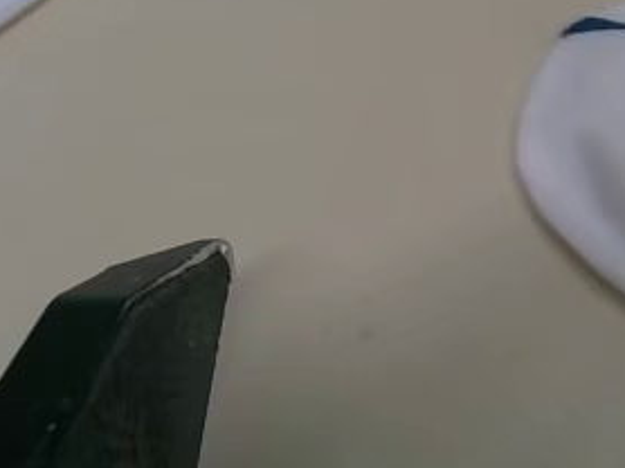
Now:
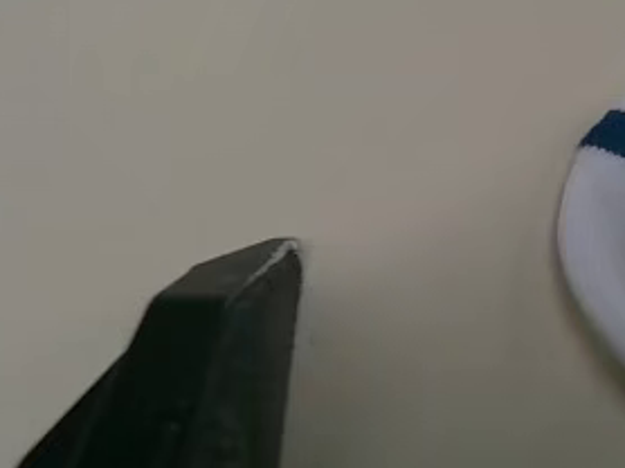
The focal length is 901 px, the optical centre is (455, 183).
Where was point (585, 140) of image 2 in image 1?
moved
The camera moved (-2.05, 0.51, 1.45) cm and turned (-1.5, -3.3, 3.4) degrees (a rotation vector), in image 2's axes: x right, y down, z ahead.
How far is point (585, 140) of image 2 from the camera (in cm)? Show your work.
In image 1: it moved, so can't triangulate
Estimated depth ≈ 11.8 cm
